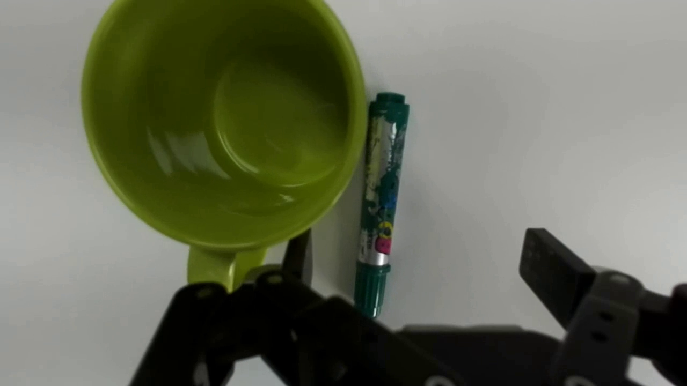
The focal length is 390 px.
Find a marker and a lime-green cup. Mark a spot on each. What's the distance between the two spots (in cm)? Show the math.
Marker: at (382, 182), depth: about 19.6 cm
Lime-green cup: at (231, 128), depth: about 20.4 cm
Difference in the image plane: about 8.2 cm
Depth difference = 20.4 - 19.6 = 0.8 cm
Total distance = sqrt(difference in the image plane^2 + depth difference^2) = sqrt(8.2^2 + 0.8^2) = 8.2 cm
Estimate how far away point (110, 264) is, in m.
0.23
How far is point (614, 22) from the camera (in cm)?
19.1
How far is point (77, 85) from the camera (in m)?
0.21
